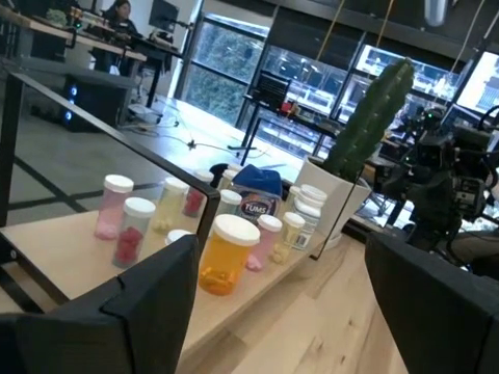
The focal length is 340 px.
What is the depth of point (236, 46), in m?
4.861
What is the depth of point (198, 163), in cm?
367.4
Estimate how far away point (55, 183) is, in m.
2.206
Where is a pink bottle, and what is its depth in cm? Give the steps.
Location: (117, 185)
Opposite edges: (104, 239), (120, 176)
Size in the image = sqrt((120 - 104)^2 + (239 - 176)^2) = 65 px
Real size ≈ 6.4 cm
Distance = focal length * real size / size in the image = 340 * 6.4 / 65 = 33.5 cm
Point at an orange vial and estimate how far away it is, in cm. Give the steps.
Location: (235, 237)
Opposite edges: (215, 294), (241, 217)
Size in the image = sqrt((241 - 215)^2 + (294 - 217)^2) = 81 px
Real size ≈ 7.7 cm
Distance = focal length * real size / size in the image = 340 * 7.7 / 81 = 32.3 cm
